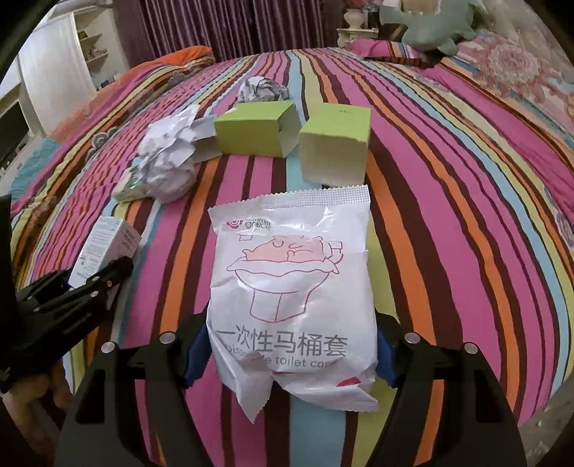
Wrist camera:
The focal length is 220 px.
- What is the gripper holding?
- It has a white plastic packet with a red drawing on it between its jaws.
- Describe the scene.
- A black gripper is over a bed with a brightly striped cover. A white plastic packet with a red line drawing sits between its jaws, and two yellow-green blocks and some crumpled wrappers lie further back. Dark curtains and a grey-green soft toy are visible at the far end.
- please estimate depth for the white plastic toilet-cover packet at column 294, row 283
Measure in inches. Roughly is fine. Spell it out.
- three inches
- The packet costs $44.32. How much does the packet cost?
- The packet costs $44.32.
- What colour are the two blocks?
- Yellow-green
